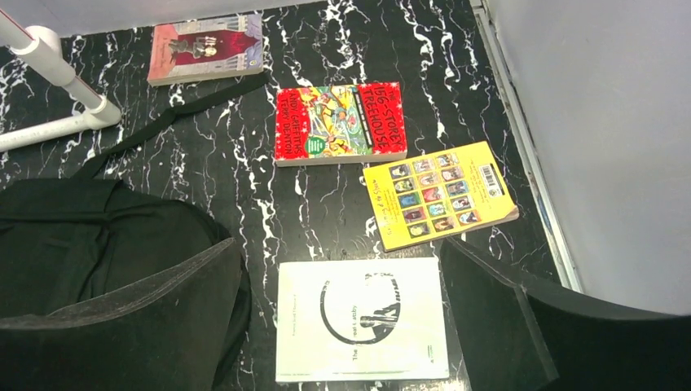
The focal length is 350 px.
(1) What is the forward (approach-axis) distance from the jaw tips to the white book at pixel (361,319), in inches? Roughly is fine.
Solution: Roughly 4 in.
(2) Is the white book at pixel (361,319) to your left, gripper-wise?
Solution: No.
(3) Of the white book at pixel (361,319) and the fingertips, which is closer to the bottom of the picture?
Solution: The white book at pixel (361,319).
